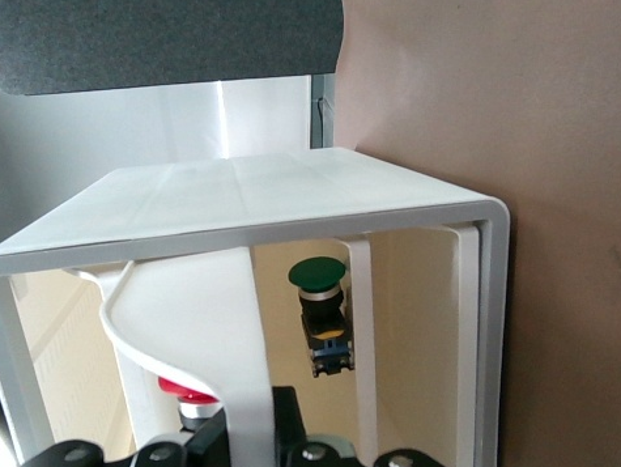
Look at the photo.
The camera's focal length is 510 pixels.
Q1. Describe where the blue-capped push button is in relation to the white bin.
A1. The push button inside the white bin has a green cap, not a blue one.

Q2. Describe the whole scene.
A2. A white plastic bin with a curved inner panel fills much of the view, with a green-capped push button inside it and a red-capped one partly hidden behind the panel. Black gripper parts show along the bottom edge. A plain brownish surface is on the right, and a dark grey textured panel and a pale shiny surface are at the top left.

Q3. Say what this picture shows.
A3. A white open-fronted bin with a green-capped push button and a red-capped one inside it, seen from close up with black gripper parts at the bottom edge.

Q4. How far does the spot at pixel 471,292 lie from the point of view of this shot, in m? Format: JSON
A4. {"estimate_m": 0.310}

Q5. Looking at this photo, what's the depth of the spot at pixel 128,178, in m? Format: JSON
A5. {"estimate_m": 0.495}

